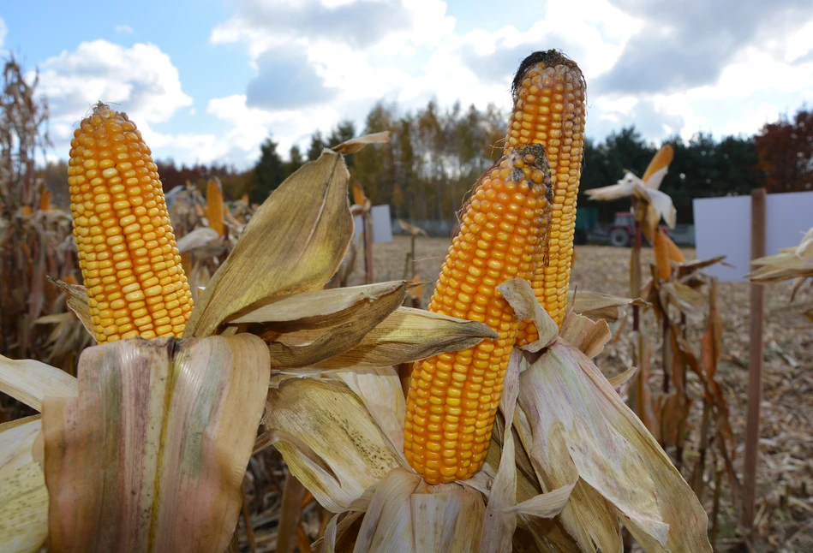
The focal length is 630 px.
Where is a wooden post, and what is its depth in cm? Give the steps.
Position in the image: (755, 363)
Edges: (750, 527), (760, 188)
Apparent size = √((760 - 750)² + (527 - 188)²) = 339 px
Physical size ≈ 110.0 cm
Depth = focal length · physical size / apparent size = 630 · 110.0 / 339 = 204.4 cm
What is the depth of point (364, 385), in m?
0.967
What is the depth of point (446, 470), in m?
0.899
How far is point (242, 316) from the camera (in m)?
0.809
